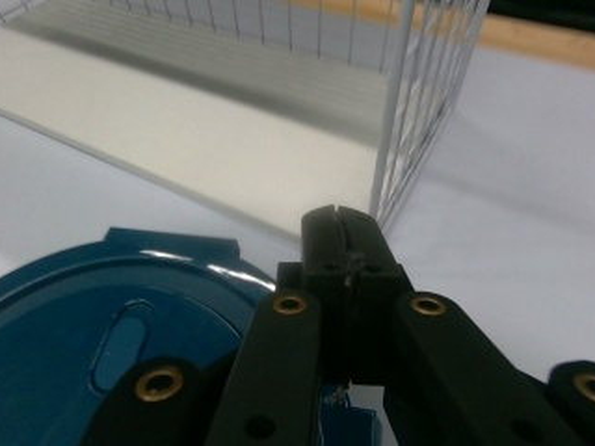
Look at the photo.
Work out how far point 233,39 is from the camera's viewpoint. 33.3 centimetres
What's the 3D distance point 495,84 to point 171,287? 28.8 centimetres
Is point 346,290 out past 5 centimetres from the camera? yep
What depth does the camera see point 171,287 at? 12.1 centimetres
